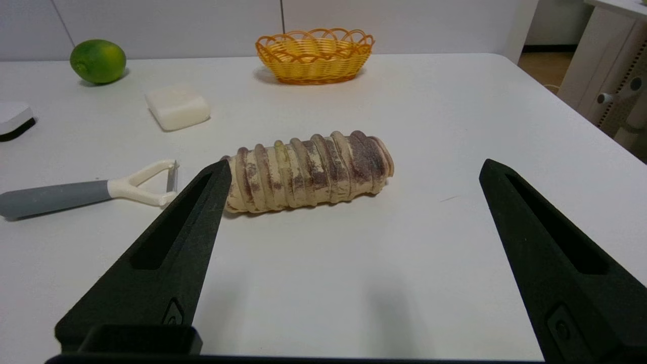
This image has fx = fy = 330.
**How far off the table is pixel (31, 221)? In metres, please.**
0.000 m

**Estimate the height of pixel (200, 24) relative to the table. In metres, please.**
0.059 m

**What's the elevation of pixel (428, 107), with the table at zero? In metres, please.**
0.000 m

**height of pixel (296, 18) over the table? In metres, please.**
0.063 m

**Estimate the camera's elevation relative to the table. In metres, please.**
0.192 m

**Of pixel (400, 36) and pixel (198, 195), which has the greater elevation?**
pixel (198, 195)

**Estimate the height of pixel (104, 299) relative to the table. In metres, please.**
0.135 m

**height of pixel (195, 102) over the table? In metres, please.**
0.026 m

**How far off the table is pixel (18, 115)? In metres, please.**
0.024 m

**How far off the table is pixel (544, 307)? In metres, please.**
0.118 m

